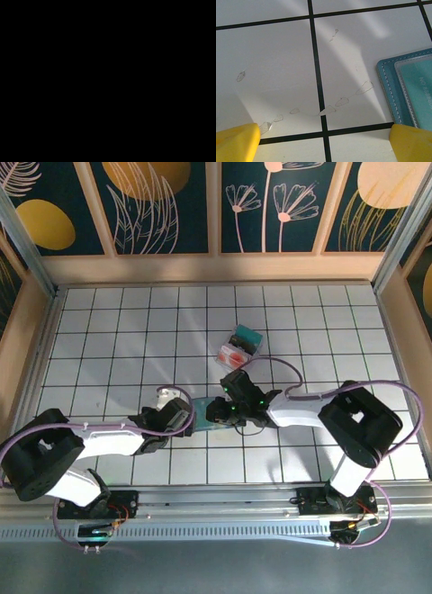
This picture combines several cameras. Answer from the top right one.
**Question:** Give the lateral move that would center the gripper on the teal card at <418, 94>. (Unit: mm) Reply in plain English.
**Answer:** The horizontal offset in the image from the tool tip to the teal card at <418, 94> is 68 mm right.

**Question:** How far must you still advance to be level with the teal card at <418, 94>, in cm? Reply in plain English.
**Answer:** Along where the gripper points, the separation between its tips and the teal card at <418, 94> is 1.4 cm.

